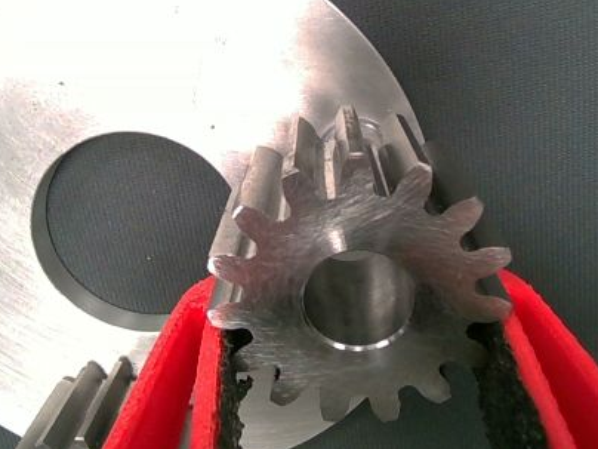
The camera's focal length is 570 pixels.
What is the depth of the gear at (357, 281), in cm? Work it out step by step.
True size ≈ 3.8 cm
Edge pixels: (251, 170), (439, 366)
Size in the image = √((439 − 251)² + (366 − 170)²) = 272 px
Depth = focal length × true size ÷ size in the image = 570 × 3.8 ÷ 272 = 8.0 cm
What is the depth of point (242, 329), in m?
0.08
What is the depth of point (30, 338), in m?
0.14
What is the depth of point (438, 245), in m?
0.07
